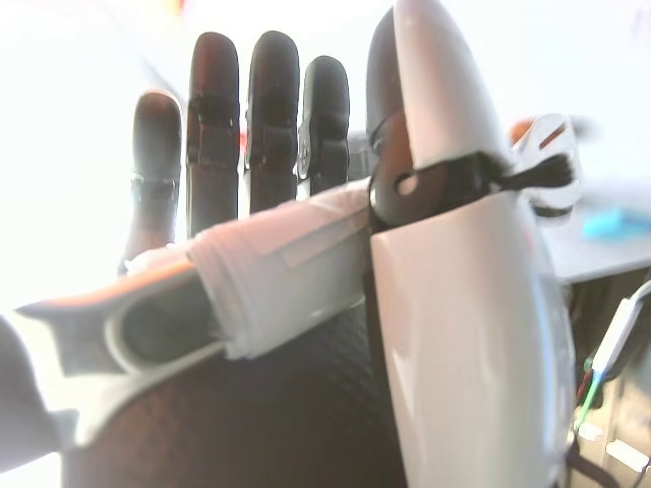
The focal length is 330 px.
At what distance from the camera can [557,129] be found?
233 mm
